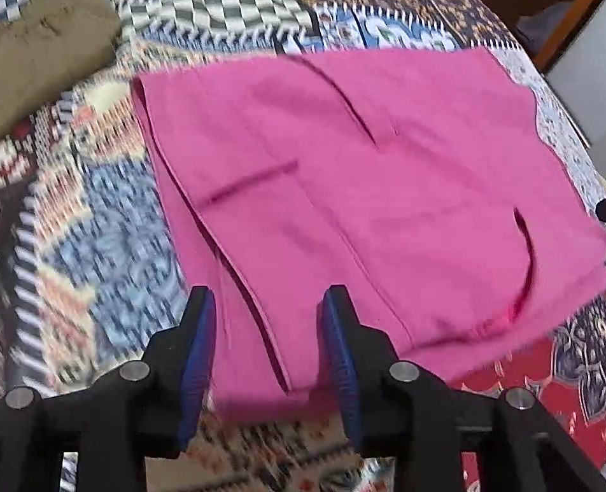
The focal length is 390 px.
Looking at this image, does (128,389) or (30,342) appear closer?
(128,389)

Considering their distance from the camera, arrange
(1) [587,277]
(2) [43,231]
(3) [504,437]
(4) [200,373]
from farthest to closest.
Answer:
(1) [587,277]
(2) [43,231]
(4) [200,373]
(3) [504,437]

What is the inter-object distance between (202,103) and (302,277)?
0.107 meters

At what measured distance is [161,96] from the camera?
18.5cm

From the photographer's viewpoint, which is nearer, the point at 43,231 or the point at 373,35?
the point at 43,231

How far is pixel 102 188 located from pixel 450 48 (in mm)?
362

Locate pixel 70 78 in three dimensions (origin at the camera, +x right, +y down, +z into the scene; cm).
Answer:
(-15.5, -10.9, 21.0)

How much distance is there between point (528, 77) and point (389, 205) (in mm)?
344

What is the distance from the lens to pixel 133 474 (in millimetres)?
53

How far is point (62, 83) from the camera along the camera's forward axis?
0.683ft

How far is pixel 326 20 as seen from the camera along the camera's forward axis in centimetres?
29.6

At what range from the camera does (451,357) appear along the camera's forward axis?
137mm

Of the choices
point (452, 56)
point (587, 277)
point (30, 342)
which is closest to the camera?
point (30, 342)

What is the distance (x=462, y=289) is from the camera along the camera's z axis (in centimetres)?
14.4

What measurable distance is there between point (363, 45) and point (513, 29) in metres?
1.792

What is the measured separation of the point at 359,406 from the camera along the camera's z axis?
0.075 meters

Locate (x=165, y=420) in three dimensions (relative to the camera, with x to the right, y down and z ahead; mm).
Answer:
(-26, 35, 69)

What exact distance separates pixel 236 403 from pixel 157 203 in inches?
3.93

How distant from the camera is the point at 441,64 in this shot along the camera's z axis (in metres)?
0.301

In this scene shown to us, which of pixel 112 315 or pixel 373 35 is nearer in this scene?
pixel 112 315

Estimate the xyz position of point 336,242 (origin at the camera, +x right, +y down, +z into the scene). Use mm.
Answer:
(12, -1, 146)

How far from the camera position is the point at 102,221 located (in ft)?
0.545

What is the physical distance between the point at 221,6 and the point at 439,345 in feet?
0.952
